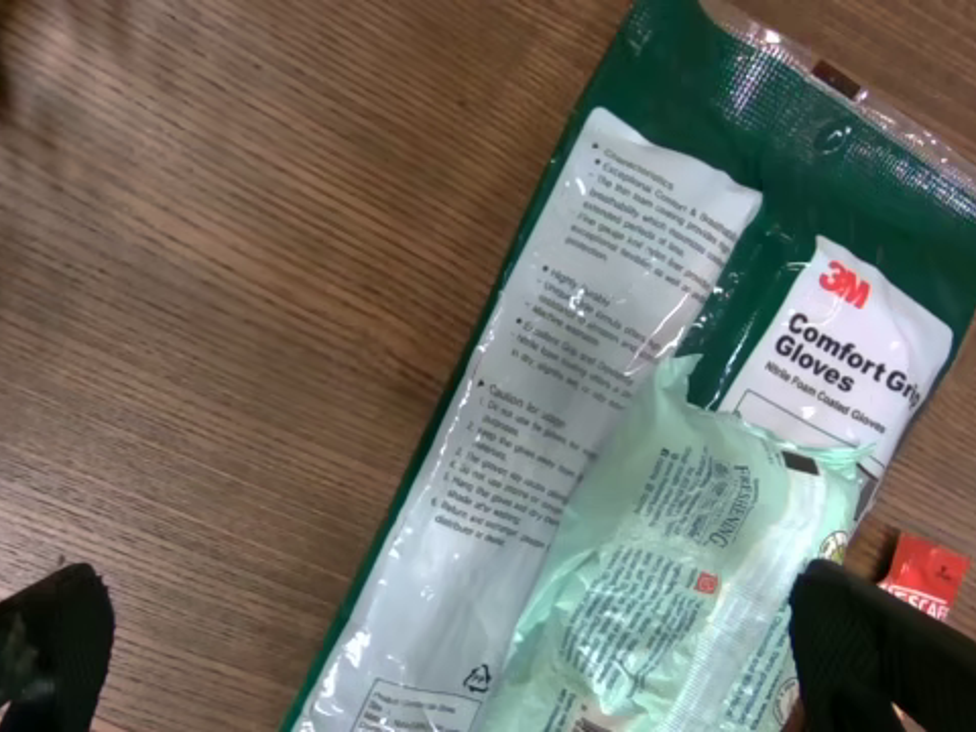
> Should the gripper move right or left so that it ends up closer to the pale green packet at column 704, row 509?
right
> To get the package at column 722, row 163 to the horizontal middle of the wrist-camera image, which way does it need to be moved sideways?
left
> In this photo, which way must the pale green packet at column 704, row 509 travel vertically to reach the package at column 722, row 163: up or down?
up
